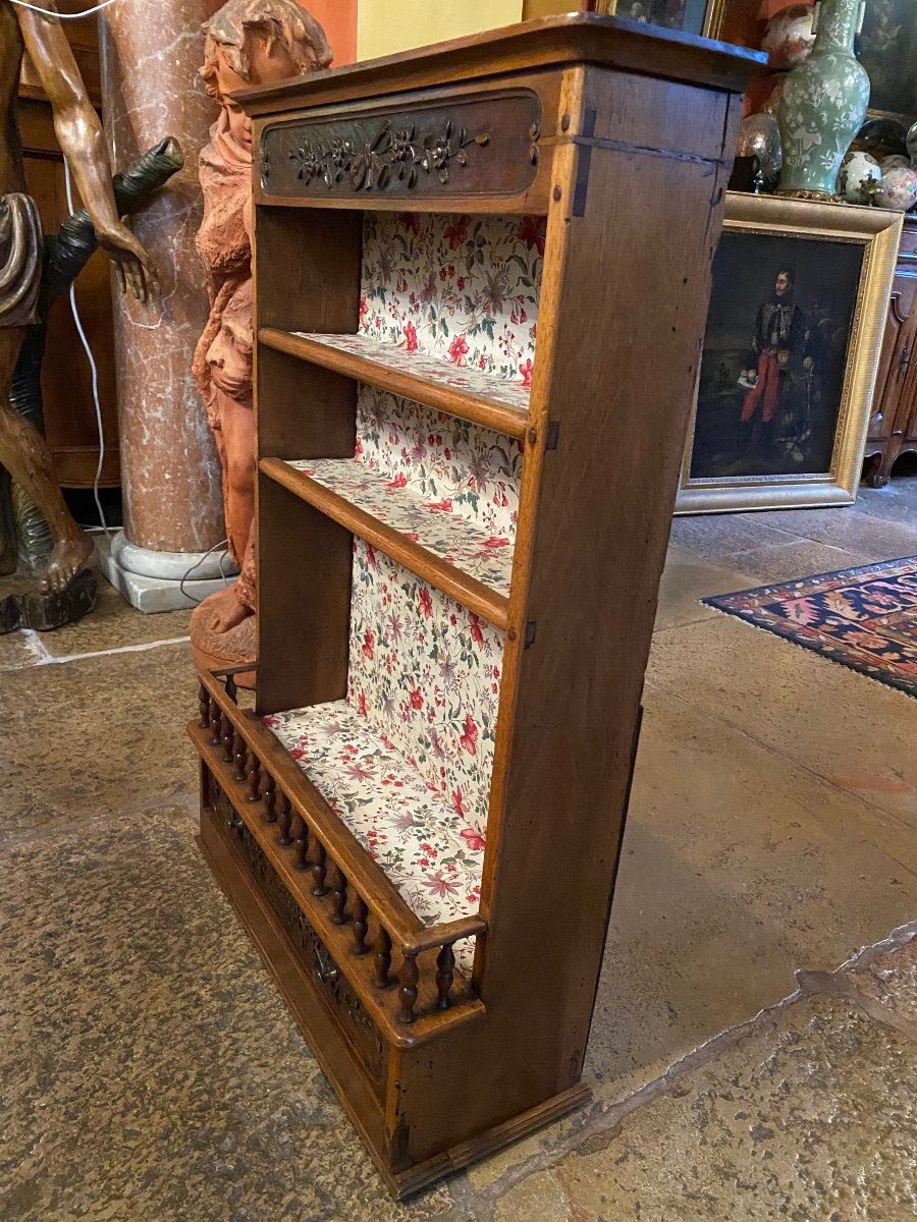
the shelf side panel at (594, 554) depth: 1.06 meters
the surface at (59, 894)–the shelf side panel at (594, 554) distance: 0.82 meters
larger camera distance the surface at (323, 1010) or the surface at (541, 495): The surface at (323, 1010)
